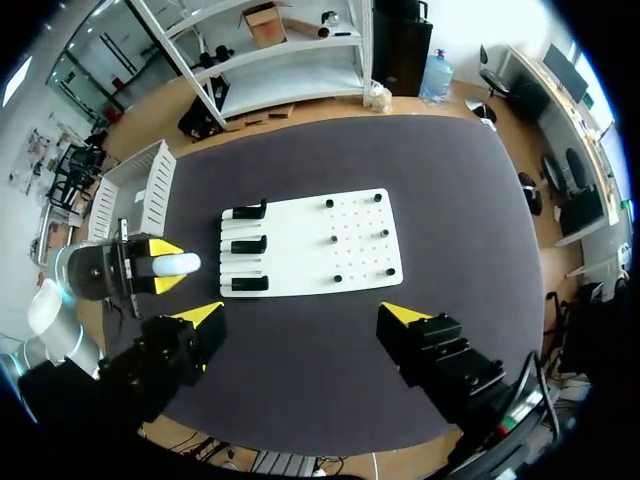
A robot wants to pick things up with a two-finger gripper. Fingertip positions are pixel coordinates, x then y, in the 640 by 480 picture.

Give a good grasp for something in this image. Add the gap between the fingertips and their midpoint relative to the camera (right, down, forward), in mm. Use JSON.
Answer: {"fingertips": [[253, 236], [253, 260]], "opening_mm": 41, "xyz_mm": [-88, 25, 337]}

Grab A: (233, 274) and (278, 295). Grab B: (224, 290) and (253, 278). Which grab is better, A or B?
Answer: A

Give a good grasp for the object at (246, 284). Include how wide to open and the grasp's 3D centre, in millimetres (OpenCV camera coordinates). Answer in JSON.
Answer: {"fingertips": [[254, 271], [255, 297]], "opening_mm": 41, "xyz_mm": [-83, 81, 320]}

